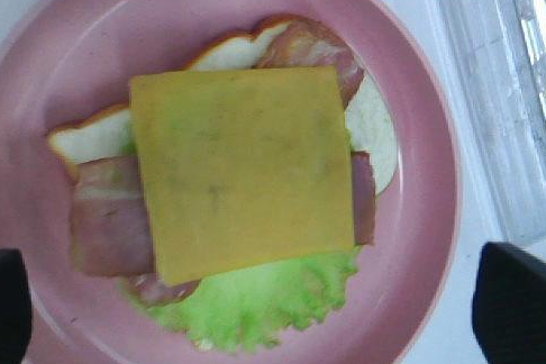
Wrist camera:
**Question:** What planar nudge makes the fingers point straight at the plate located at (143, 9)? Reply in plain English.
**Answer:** About 4.2 centimetres to the left and 4.2 centimetres up.

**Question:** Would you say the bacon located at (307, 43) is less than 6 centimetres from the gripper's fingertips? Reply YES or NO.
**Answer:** NO.

